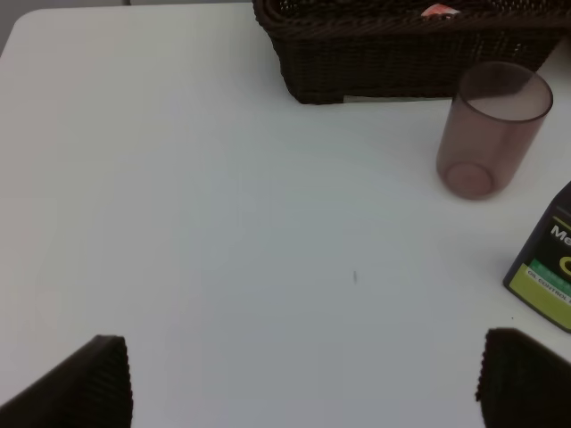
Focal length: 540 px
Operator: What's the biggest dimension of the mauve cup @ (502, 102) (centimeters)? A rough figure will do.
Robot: 12 cm
